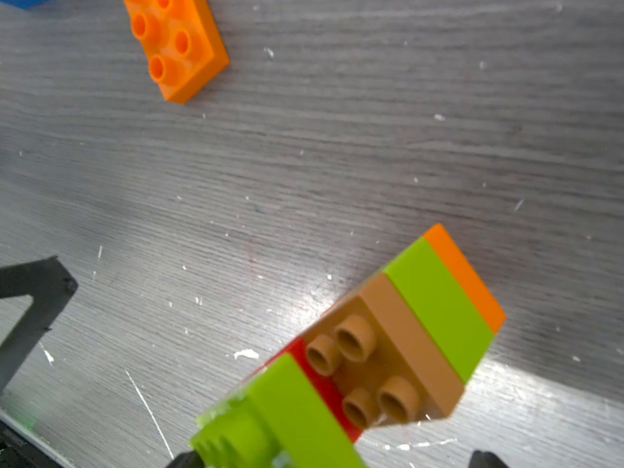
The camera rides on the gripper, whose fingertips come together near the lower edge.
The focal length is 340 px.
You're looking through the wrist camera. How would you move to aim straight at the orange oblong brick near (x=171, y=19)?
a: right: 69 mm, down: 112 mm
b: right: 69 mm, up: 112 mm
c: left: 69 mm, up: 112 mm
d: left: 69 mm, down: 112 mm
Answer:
c
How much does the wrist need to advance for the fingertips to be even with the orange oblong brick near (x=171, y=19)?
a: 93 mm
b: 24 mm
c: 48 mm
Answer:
a
